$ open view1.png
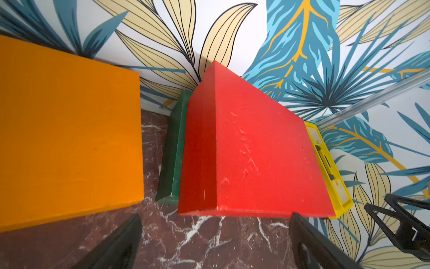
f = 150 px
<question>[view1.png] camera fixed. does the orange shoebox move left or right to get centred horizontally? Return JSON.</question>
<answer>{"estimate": "right"}</answer>
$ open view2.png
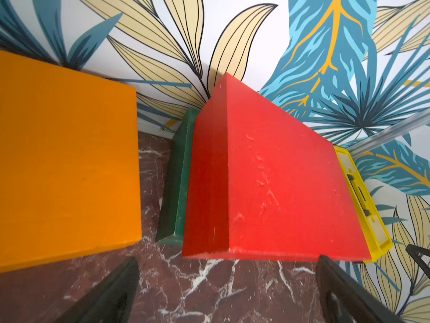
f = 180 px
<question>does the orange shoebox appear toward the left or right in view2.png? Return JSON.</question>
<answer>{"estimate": "left"}</answer>
